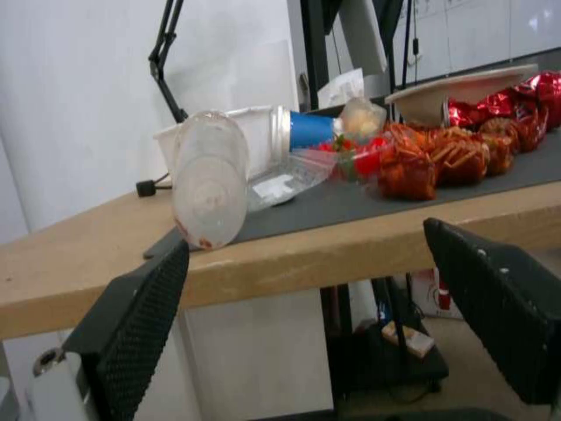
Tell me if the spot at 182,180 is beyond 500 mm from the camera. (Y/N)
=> N.
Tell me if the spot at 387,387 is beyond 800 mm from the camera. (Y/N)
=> Y.
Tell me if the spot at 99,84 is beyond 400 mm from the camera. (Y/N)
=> Y.
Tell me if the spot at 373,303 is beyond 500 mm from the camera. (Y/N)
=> Y.
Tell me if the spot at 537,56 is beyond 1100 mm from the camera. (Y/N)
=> Y.
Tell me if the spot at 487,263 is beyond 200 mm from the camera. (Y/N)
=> N.
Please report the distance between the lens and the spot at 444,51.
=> Estimated at 2372 mm.
